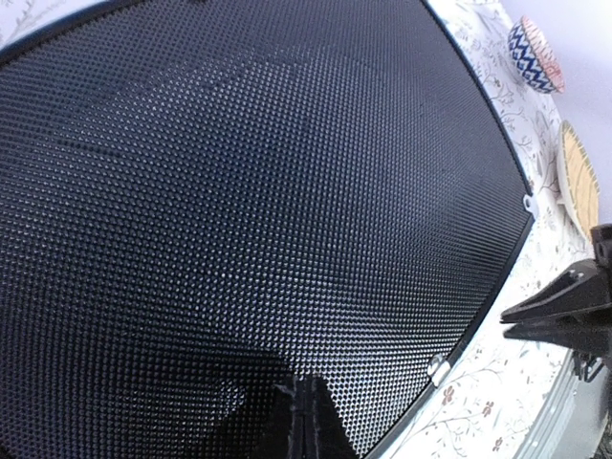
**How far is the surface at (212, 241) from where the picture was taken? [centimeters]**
9.2 centimeters.

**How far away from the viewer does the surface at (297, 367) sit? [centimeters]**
9.7 centimeters.

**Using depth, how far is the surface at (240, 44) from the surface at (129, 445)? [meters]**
0.137 meters.

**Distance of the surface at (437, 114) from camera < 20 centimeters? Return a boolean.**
True

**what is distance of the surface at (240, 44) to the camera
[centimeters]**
10.5 centimeters.

